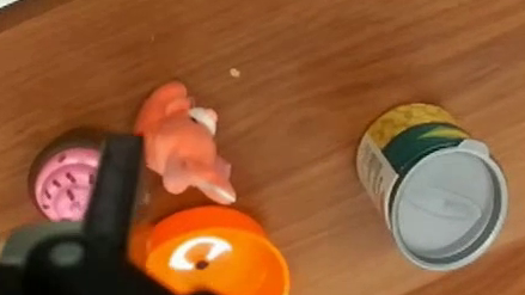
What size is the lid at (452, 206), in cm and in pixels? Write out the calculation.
Real span ≈ 6.5 cm
Edge pixels: (394, 236), (505, 180)
Span in the image = √((505 - 394)² + (236 - 180)²) = 124 px
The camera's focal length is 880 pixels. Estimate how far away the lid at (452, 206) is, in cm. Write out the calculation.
Depth = focal length × real span / span in the image = 880 × 6.5 / 124 = 46.1 cm
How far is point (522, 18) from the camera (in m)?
0.490
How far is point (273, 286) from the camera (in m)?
0.502
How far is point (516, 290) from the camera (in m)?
0.557
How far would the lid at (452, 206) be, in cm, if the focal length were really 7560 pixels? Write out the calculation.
Depth = focal length × real span / span in the image = 7560 × 6.5 / 124 = 396.3 cm
